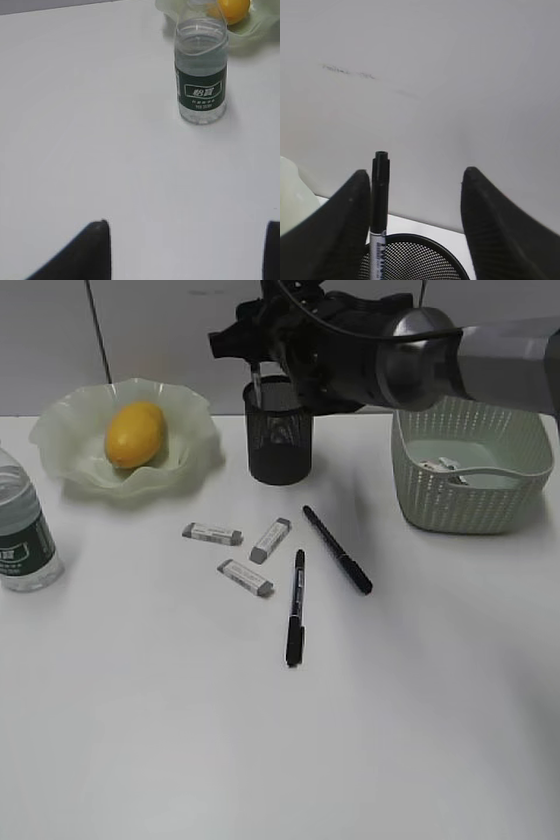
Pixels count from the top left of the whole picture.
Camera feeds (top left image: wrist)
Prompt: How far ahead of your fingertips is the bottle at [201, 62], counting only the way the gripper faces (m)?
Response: Approx. 0.317 meters.

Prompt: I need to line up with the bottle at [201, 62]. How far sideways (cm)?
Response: About 2.1 centimeters to the right.

